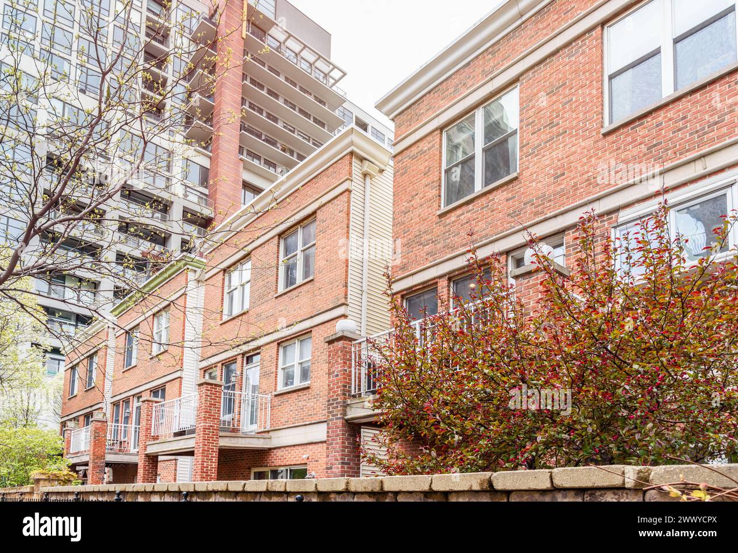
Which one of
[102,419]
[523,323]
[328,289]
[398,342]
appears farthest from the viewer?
[102,419]

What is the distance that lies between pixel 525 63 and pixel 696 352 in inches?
321

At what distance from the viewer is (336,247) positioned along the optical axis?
53.3 ft

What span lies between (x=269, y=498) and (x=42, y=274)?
552 centimetres

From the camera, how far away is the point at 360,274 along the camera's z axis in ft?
53.3

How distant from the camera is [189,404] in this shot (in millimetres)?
19520

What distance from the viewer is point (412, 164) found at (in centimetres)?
1462

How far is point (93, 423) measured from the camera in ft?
75.6

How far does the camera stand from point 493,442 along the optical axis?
6.56 metres

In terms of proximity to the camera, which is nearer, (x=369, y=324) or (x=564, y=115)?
(x=564, y=115)

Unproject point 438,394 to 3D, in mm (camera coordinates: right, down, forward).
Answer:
(745, 1267, 7214)

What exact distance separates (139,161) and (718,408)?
7404mm

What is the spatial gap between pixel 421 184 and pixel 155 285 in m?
16.6

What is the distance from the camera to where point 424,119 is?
47.6 ft

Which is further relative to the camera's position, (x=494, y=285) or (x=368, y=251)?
(x=368, y=251)

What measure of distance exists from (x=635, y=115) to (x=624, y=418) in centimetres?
582

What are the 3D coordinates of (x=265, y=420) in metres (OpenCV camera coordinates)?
(-2.61, 3.66, 17.10)

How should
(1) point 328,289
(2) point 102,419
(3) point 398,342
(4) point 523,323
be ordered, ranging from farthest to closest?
(2) point 102,419 > (1) point 328,289 > (3) point 398,342 > (4) point 523,323

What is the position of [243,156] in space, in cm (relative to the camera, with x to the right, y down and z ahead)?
(-939, -902, 5060)

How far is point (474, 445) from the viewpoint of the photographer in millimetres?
6687

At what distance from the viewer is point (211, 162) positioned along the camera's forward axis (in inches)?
1874

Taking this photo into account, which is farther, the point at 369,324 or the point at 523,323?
the point at 369,324

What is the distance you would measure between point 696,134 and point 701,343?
4.74 meters
